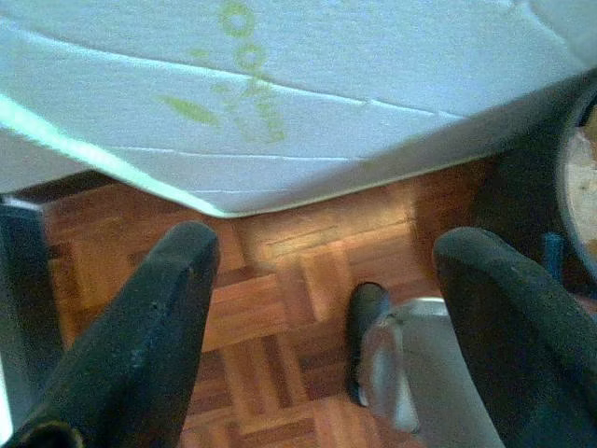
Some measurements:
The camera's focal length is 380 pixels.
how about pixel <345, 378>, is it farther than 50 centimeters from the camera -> Yes
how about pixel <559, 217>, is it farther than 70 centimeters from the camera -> No
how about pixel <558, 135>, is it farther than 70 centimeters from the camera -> No
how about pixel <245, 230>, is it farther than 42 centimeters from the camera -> Yes
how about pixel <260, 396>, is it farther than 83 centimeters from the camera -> No
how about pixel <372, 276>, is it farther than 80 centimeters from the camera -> No
